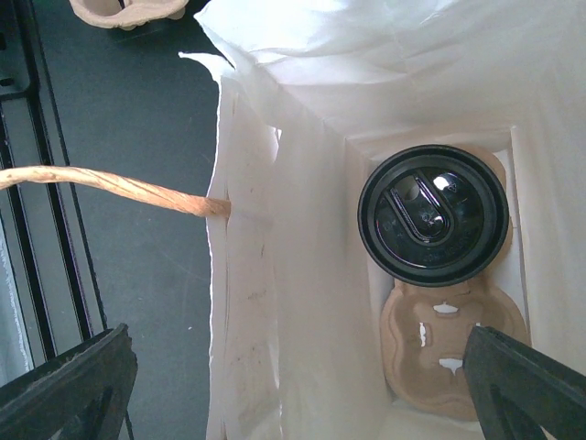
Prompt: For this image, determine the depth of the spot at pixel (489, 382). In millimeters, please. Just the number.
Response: 82

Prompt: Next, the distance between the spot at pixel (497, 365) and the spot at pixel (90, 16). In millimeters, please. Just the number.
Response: 343

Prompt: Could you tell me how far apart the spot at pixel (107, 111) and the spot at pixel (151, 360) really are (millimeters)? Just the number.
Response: 216

